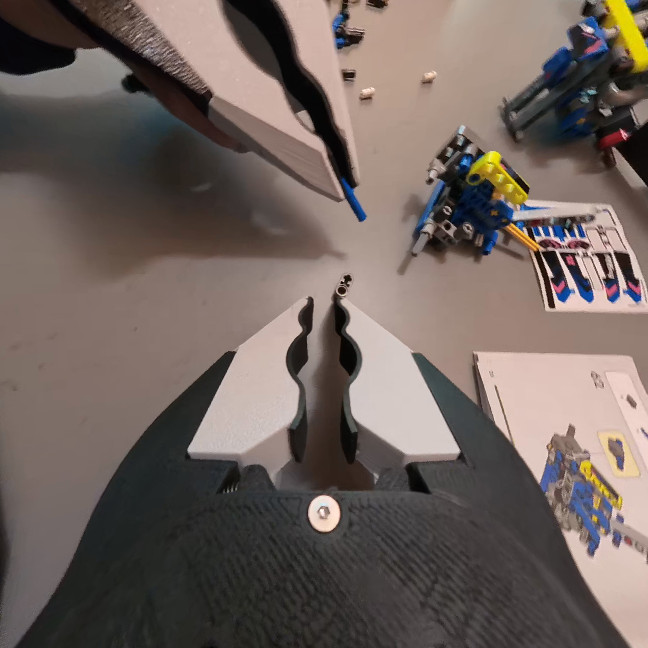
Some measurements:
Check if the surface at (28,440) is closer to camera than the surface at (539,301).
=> yes
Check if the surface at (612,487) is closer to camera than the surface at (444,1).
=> yes
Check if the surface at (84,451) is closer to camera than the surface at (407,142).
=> yes
